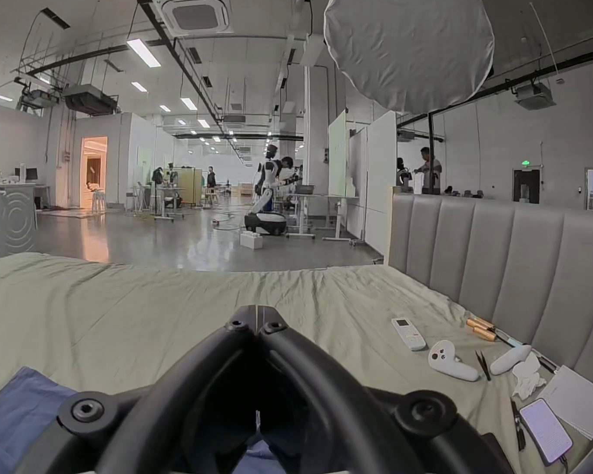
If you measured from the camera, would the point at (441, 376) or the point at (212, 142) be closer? point at (441, 376)
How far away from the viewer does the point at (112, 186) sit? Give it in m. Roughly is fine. 5.6
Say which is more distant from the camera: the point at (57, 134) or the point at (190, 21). point at (57, 134)
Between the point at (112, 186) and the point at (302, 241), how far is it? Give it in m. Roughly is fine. 5.8
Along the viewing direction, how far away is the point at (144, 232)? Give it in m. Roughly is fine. 3.8
